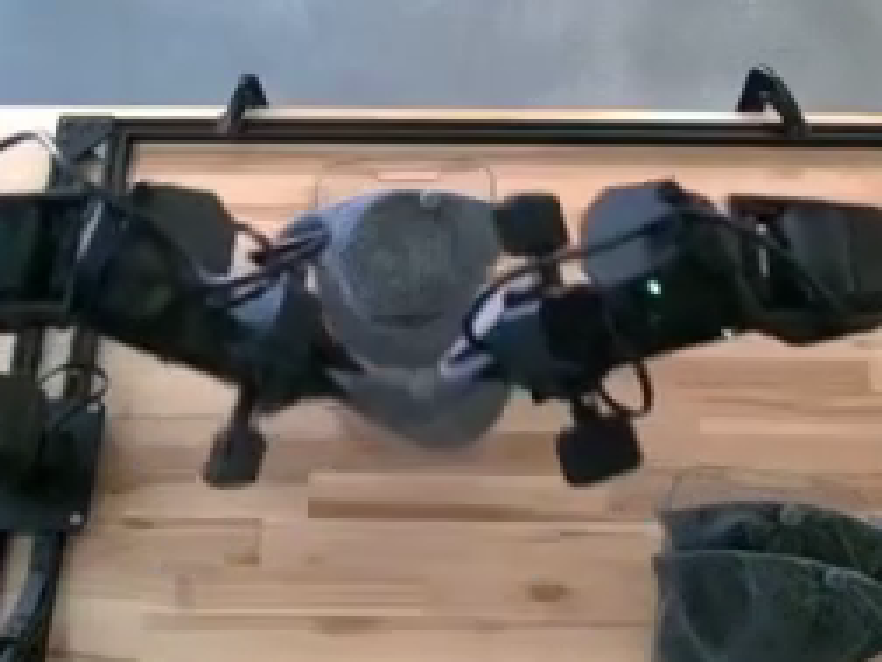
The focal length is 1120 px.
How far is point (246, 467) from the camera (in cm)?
67.3
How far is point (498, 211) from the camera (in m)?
0.695
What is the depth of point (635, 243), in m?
0.592
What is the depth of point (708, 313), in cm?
65.0
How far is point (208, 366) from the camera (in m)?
0.695
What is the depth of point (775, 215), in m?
0.655
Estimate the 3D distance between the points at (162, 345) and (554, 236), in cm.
25.2
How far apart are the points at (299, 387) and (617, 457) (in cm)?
20.6
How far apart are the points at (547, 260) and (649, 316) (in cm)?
8.4
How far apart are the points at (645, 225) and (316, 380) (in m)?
0.254
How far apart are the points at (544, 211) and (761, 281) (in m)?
0.158
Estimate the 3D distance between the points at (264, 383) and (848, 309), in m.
0.354
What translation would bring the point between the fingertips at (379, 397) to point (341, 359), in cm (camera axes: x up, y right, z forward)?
2.7, -2.3, -2.2
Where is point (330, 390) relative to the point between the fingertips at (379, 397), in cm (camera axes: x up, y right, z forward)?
0.7, -2.9, -3.2
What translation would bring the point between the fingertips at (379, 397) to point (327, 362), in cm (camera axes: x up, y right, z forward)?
2.5, -3.2, -2.6
